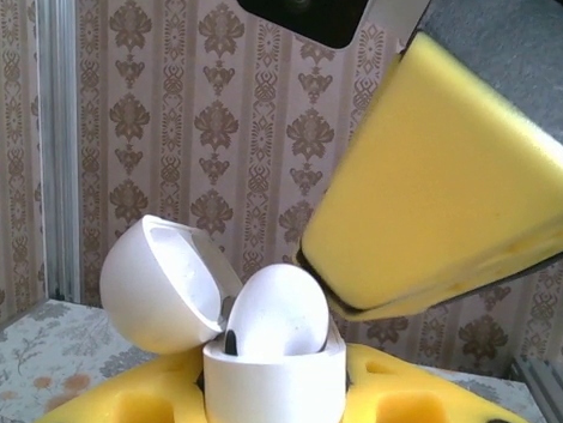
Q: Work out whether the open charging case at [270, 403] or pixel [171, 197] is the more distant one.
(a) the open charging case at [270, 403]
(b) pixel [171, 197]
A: b
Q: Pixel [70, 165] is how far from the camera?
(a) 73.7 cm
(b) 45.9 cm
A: a
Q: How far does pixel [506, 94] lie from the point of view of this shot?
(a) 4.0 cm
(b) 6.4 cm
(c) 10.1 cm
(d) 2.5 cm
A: b
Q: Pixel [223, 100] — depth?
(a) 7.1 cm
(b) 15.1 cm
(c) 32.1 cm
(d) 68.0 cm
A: d
